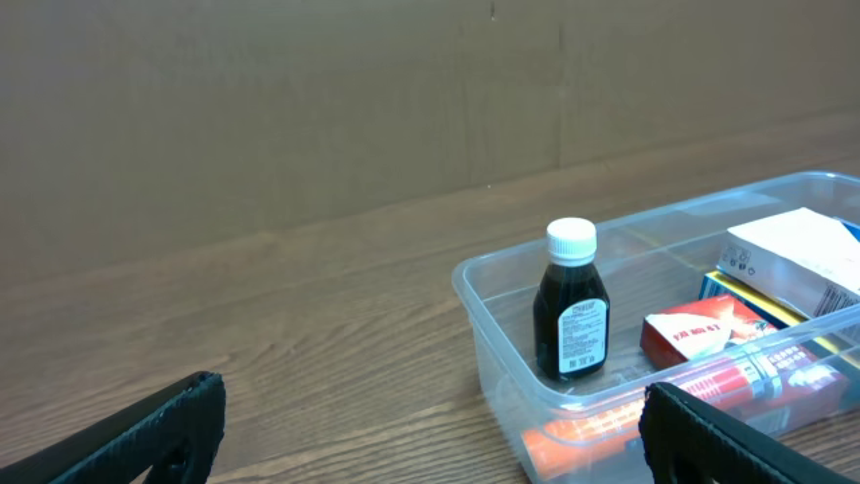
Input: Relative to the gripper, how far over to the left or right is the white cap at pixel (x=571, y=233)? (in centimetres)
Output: 8.6 centimetres to the right.
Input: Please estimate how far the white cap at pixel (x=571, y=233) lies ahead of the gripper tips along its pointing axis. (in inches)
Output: Still 6.8 inches.
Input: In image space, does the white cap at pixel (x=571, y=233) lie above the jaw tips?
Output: Yes.
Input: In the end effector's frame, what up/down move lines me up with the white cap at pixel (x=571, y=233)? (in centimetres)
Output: You'd move 4.0 centimetres down.
